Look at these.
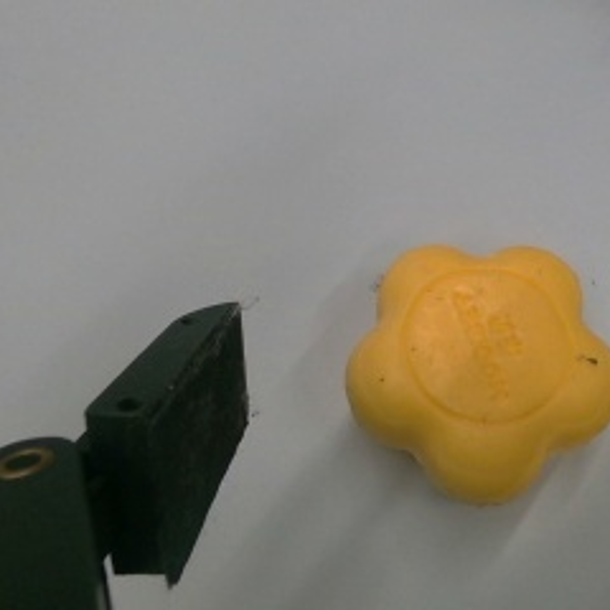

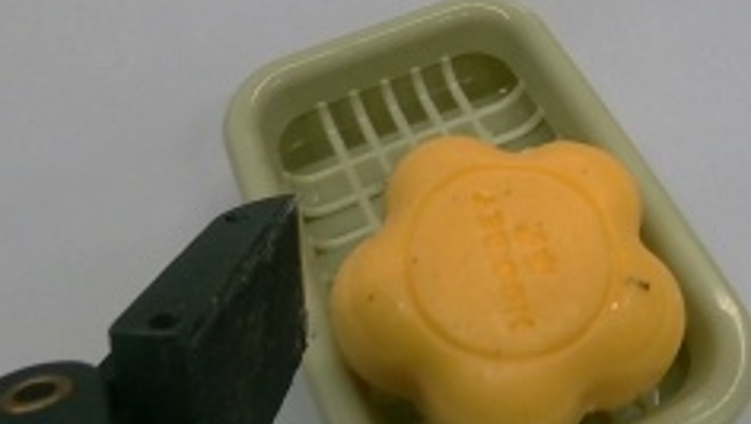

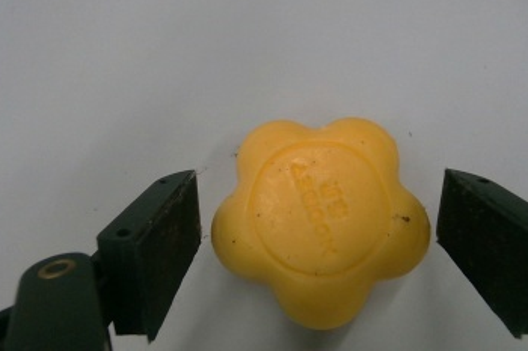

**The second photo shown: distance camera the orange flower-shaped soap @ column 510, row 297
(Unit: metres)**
Estimated at 0.119 meters.

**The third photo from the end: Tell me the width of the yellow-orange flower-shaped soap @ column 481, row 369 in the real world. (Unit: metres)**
That'd be about 0.061 meters.

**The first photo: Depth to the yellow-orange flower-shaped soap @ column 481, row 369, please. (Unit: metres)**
It's roughly 0.124 meters from the lens.

